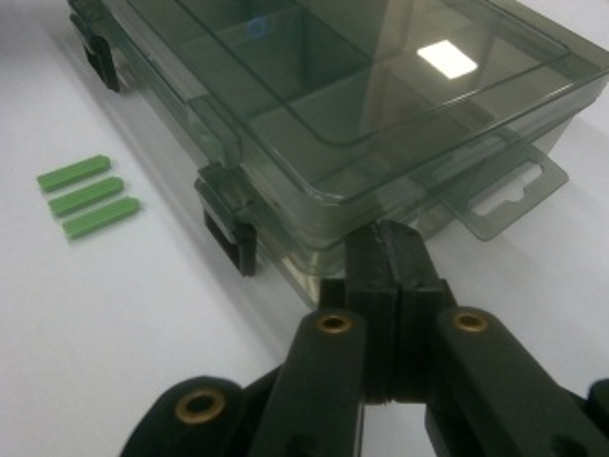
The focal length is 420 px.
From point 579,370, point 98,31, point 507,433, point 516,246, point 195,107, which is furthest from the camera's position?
point 98,31

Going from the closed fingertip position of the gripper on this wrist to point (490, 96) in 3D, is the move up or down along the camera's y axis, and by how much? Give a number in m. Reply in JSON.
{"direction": "up", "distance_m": 0.048}

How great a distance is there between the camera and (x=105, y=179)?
0.537 ft

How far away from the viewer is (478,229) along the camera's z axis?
0.11m

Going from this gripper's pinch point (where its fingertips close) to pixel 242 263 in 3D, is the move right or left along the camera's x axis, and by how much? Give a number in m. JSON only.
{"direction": "left", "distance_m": 0.038}

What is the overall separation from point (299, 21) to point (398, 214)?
4.15 inches

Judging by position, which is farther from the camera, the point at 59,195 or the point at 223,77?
the point at 59,195

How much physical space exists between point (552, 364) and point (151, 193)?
152 mm

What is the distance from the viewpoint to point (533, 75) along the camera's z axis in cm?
13.2

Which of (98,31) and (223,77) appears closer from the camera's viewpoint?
(223,77)

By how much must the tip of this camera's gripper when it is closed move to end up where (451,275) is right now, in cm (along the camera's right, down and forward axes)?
(3.2, 1.0, 2.9)

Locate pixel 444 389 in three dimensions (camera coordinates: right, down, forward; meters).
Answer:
(0.023, 0.027, 0.067)

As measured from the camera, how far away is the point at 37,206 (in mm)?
160

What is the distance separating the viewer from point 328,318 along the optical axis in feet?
0.23

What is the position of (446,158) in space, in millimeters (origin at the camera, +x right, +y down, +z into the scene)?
(39, -19, 110)

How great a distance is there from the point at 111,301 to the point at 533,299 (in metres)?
0.14

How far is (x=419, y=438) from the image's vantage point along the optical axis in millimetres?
112

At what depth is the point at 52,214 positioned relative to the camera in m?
0.16

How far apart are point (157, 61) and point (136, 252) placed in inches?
2.49

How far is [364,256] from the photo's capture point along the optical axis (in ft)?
0.28

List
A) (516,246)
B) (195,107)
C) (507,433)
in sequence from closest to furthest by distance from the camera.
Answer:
(507,433) < (195,107) < (516,246)

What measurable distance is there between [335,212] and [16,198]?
137mm

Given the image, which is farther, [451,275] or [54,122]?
[54,122]

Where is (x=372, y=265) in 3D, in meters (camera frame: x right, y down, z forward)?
(0.014, 0.007, 0.082)

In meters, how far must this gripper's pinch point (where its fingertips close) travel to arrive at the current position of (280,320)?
0.04

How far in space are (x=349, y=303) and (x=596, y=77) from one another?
125mm

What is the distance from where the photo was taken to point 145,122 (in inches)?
7.27
